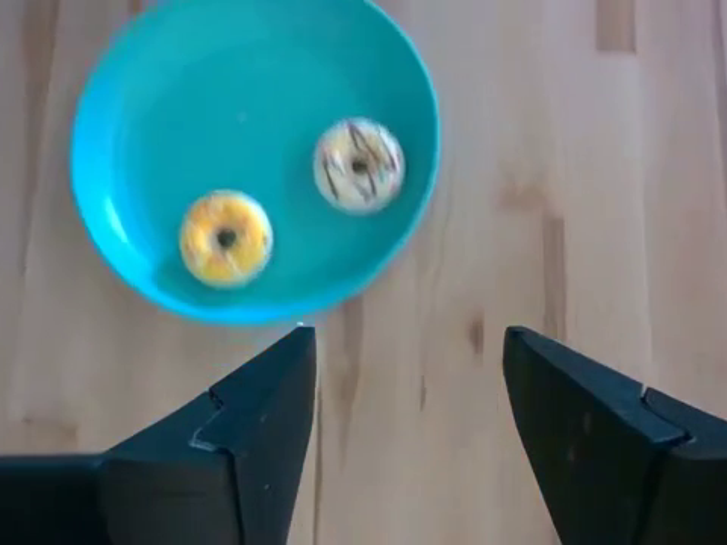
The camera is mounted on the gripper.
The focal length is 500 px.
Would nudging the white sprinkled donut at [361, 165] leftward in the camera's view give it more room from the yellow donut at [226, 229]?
no

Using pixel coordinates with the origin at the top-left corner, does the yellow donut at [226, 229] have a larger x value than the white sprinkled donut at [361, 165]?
no

